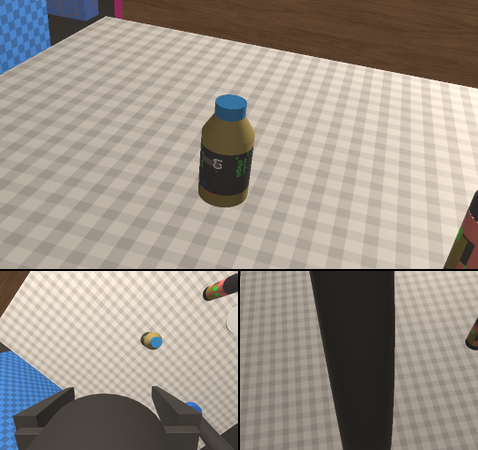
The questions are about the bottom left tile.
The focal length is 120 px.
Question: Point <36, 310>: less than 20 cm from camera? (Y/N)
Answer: N

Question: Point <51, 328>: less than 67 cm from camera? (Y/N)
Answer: Y

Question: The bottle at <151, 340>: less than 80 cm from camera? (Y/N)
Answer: Y

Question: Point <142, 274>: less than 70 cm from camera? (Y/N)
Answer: Y

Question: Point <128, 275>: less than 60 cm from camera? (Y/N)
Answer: Y

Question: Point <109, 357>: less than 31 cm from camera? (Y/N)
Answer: N

